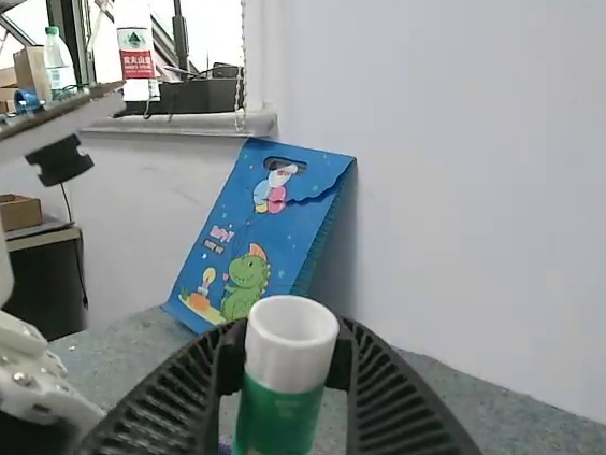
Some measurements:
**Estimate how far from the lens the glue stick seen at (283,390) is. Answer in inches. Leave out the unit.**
4.4

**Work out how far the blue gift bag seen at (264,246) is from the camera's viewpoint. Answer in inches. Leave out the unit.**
23.1

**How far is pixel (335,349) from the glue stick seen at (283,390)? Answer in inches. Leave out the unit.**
0.6

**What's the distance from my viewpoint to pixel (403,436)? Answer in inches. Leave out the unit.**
3.3

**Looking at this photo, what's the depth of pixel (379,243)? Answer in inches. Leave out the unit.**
22.1

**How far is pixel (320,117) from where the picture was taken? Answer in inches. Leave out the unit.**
23.2

